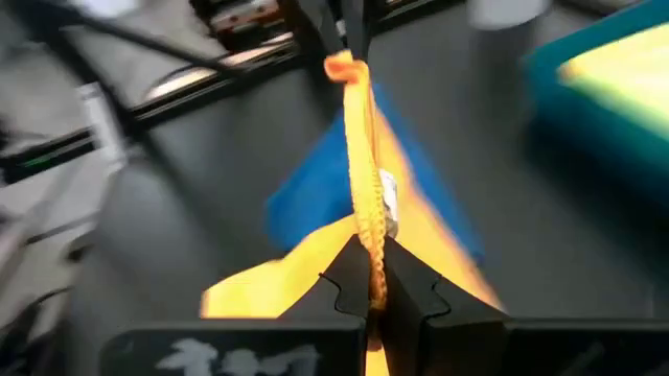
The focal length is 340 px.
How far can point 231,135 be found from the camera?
0.493 m

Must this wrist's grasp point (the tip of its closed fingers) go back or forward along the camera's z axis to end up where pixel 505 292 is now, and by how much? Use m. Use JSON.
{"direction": "forward", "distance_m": 0.132}

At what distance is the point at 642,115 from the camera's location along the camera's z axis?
8.91 inches

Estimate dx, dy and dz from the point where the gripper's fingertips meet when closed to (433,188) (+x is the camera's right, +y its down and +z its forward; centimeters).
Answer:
(8.3, -2.0, 21.4)

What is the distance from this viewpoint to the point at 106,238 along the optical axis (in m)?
0.413

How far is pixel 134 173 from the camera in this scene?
49.7cm

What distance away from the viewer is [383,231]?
0.319ft

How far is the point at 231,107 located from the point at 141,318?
35.0 cm

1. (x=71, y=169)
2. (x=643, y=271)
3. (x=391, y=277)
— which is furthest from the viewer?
(x=71, y=169)

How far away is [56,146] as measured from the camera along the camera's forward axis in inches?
24.31

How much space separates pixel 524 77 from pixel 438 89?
0.097 m

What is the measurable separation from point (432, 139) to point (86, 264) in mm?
420

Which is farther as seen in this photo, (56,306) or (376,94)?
(376,94)

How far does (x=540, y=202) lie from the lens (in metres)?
0.280

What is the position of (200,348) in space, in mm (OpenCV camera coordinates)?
(-14, 17, 35)

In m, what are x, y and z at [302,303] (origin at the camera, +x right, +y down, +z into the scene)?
(-0.006, 0.021, 0.063)

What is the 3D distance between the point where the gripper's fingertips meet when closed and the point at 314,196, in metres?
0.248

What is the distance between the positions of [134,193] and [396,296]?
0.483 m

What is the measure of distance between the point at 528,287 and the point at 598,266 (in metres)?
0.050

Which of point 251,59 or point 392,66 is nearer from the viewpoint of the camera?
point 392,66

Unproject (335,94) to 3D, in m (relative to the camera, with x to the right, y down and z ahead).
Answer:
(0.000, -0.138, 0.487)

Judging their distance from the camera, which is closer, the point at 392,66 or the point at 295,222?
the point at 295,222

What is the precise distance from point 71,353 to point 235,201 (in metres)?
0.207

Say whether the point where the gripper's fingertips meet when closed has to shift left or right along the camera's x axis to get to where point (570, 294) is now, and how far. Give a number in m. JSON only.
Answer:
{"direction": "right", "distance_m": 0.149}

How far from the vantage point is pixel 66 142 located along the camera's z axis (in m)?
0.618

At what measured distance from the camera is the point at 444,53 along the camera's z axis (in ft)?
1.558

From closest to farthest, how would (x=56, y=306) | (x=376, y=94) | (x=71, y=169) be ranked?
(x=56, y=306), (x=376, y=94), (x=71, y=169)
